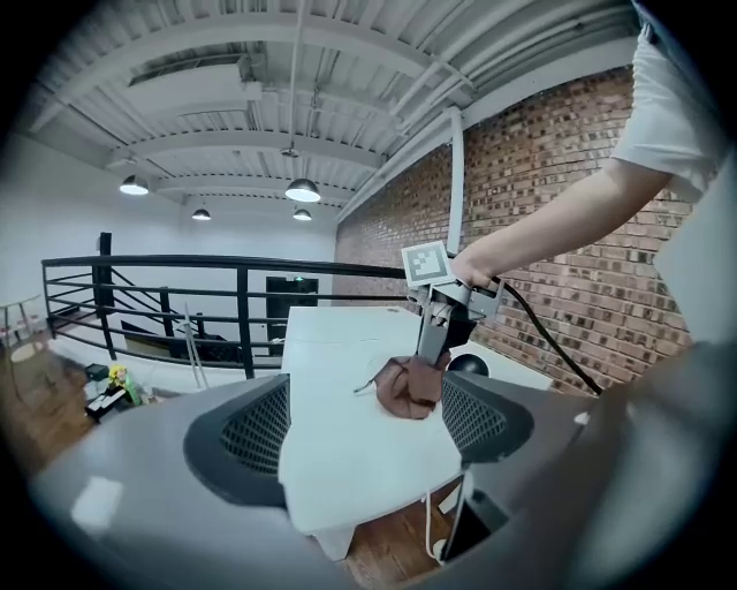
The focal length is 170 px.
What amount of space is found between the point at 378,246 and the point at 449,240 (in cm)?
173.4

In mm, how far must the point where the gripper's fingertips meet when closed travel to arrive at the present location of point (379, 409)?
201

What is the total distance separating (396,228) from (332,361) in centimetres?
227.5

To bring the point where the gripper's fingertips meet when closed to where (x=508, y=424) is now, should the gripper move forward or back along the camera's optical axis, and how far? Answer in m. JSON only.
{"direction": "back", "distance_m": 0.071}

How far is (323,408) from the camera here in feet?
0.799

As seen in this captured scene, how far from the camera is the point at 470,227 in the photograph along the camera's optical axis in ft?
4.099

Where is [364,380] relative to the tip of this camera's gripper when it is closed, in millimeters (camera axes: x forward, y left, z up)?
(216, 14, -128)

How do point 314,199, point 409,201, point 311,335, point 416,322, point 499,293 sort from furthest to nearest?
point 314,199
point 409,201
point 416,322
point 311,335
point 499,293

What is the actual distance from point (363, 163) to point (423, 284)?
320.7 centimetres

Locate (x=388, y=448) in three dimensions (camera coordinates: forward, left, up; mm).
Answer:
(181, -28, -208)

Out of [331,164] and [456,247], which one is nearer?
[456,247]

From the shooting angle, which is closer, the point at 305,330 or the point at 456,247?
the point at 305,330

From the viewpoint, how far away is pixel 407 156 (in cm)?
198.6

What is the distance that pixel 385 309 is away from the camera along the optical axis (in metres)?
0.923

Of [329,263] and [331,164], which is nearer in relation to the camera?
[329,263]

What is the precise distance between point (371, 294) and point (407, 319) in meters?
2.339

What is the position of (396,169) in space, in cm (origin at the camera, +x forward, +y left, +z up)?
(230.7, -44.4, 183.0)

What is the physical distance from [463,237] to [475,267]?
133.0 centimetres

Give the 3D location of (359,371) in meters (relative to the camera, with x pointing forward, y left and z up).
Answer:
(0.357, 0.016, -0.176)

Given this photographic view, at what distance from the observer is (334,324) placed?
2.077 feet

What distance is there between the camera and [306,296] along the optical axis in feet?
3.912

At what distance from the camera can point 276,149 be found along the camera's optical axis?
6.767ft

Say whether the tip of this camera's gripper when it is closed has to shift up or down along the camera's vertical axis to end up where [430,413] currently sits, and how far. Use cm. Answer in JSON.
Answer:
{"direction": "down", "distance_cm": 14.7}

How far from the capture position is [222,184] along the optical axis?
3170 mm

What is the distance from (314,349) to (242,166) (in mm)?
4705

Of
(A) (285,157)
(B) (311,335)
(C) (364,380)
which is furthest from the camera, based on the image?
(A) (285,157)

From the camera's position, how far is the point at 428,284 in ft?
0.771
